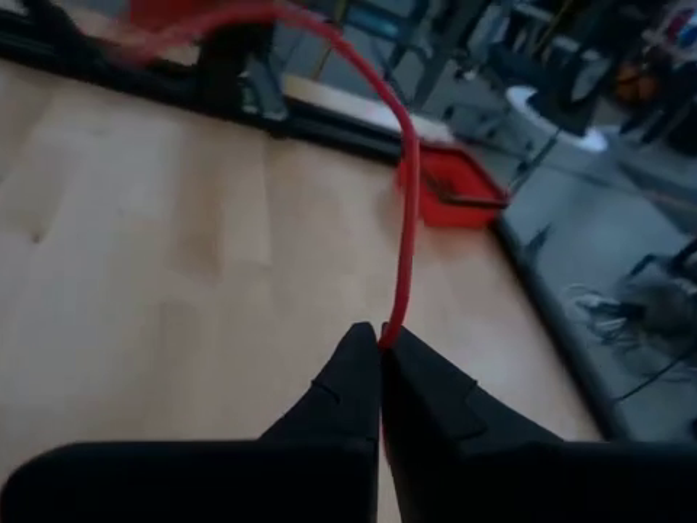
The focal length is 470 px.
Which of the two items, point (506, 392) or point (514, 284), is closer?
point (506, 392)

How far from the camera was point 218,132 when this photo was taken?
1.724 ft

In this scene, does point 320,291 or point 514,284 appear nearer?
point 320,291

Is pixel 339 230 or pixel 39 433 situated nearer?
pixel 39 433

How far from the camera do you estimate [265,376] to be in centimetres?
33.2

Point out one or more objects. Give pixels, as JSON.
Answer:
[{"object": "single red wire", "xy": [401, 292]}]

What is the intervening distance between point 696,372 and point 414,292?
2.232 meters

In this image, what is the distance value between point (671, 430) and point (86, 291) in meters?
2.078

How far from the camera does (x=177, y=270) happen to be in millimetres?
366

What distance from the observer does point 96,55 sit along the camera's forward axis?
49.5cm

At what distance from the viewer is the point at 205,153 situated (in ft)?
1.606

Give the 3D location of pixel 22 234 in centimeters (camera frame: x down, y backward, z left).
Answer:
(-1.9, -33.0, 23.5)

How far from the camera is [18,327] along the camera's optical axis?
0.930ft

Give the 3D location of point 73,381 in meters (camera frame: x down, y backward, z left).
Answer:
(0.072, -0.275, 0.165)

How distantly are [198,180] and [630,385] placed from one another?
6.410ft

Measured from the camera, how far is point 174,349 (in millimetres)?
319

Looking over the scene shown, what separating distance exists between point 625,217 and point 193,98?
3309mm

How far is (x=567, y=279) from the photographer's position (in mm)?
2254
